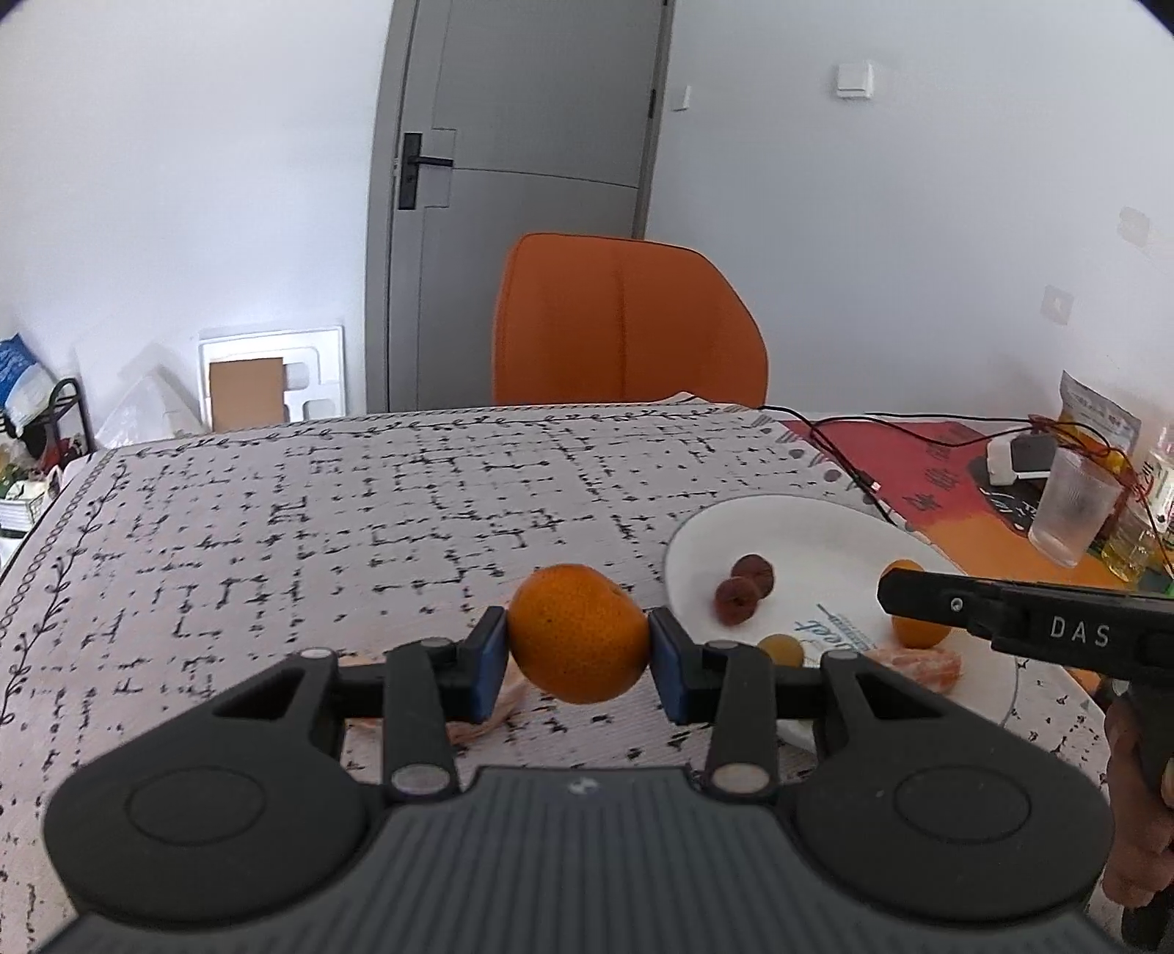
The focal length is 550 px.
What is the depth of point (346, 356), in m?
1.511
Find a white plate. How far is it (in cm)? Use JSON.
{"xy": [829, 555], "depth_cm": 31.9}
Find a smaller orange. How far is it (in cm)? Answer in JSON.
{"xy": [910, 634], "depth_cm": 25.5}
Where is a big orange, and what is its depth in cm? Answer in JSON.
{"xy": [577, 630], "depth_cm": 12.6}
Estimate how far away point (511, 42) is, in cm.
119.1
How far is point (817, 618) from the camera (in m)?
0.282
